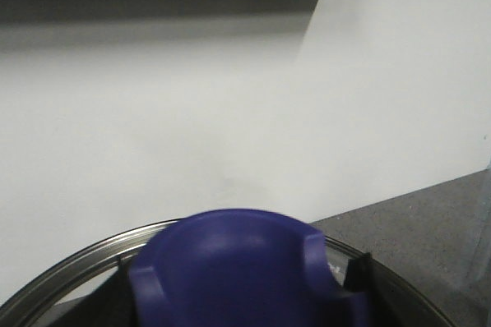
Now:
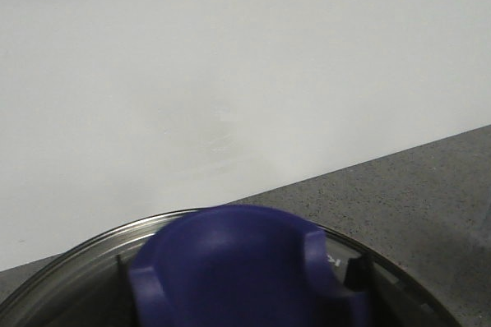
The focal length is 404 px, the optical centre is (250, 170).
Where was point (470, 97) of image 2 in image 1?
[441, 153]
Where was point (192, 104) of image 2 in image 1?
[201, 164]
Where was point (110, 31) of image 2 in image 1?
[139, 110]
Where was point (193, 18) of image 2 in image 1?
[205, 98]
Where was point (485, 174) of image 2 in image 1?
[456, 222]
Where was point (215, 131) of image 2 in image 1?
[219, 185]
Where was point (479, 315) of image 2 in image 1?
out of view
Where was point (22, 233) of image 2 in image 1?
hidden
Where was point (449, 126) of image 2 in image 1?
[424, 178]
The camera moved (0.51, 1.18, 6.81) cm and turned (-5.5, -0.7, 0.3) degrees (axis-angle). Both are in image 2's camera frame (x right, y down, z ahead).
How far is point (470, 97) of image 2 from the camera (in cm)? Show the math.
Same point in image 1: (441, 153)
Lens distortion: small
With the camera's turn undone = (441, 153) rotated by (5.5, 0.7, -0.3) degrees = (449, 113)
Disparity in x = 449 - 470 = -21 px
Pixels from centre = 449 - 250 = 199 px
Depth = (focal length * move right - pixels from centre * move ahead) / disparity = (404 * 0.51 - 199 * 6.81) / (-21) = (206.04 - 1355.19) / (-21) = -1149.15 / (-21) = 54.7 cm
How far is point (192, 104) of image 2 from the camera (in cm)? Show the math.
Same point in image 1: (201, 164)
Lens distortion: small
With the camera's turn undone = (201, 164) rotated by (5.5, 0.7, -0.3) degrees = (206, 125)
Disparity in y = 125 - 104 = 21 px
Pixels from centre = 125 - 170 = -45 px
Depth = (focal length * move down - pixels from centre * move ahead) / disparity = (404 * 1.18 - (-45) * 6.81) / 21 = (476.72 - (-306.45)) / 21 = 783.17 / 21 = 37.3 cm
